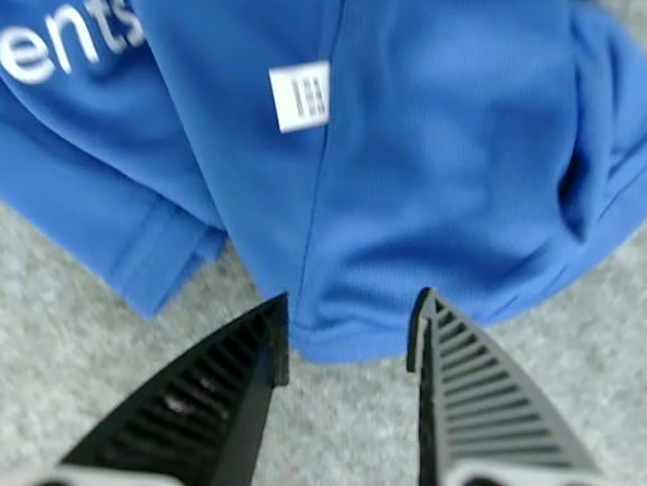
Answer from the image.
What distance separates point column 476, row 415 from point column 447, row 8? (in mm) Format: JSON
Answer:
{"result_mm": 86}
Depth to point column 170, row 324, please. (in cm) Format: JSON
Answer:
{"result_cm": 14.7}
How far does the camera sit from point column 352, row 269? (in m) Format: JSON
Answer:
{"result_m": 0.132}
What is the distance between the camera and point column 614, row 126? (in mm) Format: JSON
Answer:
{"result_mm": 138}
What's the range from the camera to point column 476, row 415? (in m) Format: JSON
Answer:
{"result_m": 0.090}
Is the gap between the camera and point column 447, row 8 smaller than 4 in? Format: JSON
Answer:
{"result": false}
